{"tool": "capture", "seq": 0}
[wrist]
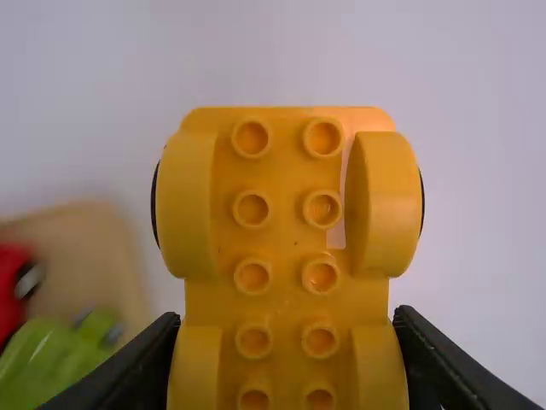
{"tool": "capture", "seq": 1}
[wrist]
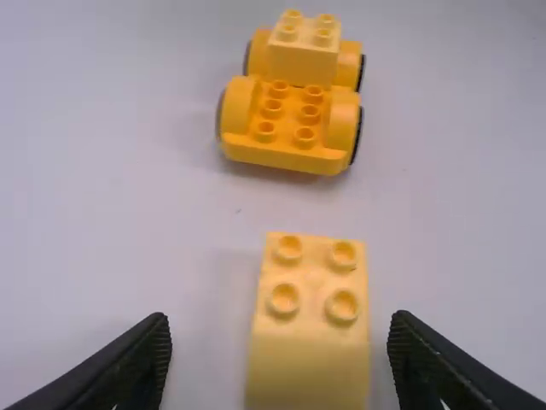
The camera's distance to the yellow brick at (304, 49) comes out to 15 cm.
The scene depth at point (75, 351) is 10 cm.
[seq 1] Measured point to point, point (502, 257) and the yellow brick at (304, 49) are 12 cm apart.
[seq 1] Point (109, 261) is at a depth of 12 cm.
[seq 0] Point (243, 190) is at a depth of 7 cm.
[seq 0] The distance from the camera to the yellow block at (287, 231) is 7 cm.
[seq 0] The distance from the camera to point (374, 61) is 27 cm.
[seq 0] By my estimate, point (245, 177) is 7 cm from the camera.
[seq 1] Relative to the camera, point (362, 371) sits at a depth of 9 cm.
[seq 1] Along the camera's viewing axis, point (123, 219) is 13 cm out.
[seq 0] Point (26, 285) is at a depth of 24 cm.
